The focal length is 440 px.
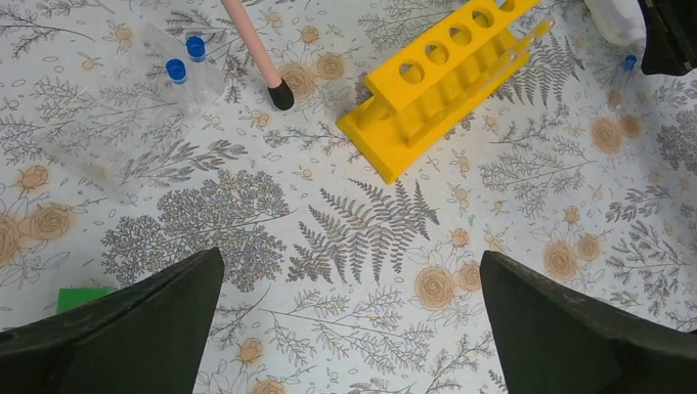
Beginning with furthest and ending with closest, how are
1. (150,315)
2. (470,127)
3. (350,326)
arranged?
(470,127) → (350,326) → (150,315)

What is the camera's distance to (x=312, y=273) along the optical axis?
0.384 metres

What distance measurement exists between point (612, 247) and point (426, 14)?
327 mm

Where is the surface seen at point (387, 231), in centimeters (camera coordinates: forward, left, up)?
(41.1, -3.6, -3.3)

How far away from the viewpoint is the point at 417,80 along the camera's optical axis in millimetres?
386

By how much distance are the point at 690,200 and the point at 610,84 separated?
6.64 inches

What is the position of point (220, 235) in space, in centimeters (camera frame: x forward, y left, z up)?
(37.3, 10.8, -3.3)

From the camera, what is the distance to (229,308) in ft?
1.183

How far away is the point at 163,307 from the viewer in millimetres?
103

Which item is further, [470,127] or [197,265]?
[470,127]

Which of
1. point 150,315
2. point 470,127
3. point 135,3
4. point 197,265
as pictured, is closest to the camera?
point 150,315

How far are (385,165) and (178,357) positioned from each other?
0.318m

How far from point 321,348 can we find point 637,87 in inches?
19.56

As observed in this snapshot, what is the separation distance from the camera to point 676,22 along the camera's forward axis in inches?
17.17

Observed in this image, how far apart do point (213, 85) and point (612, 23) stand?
492mm

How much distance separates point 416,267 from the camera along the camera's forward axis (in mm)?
409

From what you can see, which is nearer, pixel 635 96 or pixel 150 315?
pixel 150 315

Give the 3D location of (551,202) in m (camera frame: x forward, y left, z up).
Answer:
(0.466, -0.217, -0.005)

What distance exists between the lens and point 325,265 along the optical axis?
38.9 cm

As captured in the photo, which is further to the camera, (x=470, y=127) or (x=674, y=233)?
(x=674, y=233)

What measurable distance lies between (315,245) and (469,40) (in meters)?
0.223

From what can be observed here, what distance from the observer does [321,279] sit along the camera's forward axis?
385 millimetres

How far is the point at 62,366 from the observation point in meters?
0.069
